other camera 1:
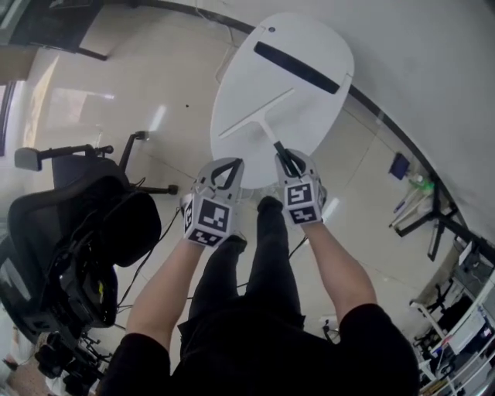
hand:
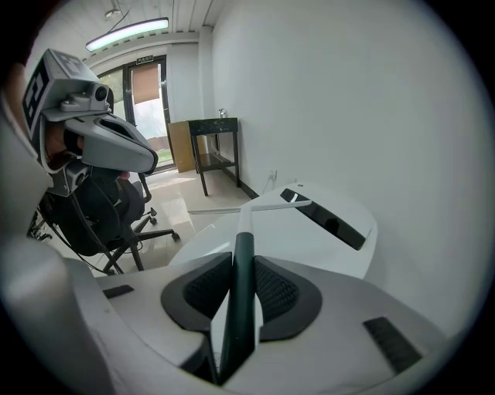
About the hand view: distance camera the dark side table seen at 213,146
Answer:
1.98 m
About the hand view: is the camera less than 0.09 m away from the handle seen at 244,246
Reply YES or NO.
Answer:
NO
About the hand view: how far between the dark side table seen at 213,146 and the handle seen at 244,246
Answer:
2.19 m
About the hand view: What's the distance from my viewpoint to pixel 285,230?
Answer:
0.29 m
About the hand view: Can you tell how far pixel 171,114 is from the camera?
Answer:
1.70 m
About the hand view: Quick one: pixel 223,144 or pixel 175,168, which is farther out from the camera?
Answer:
Pixel 175,168
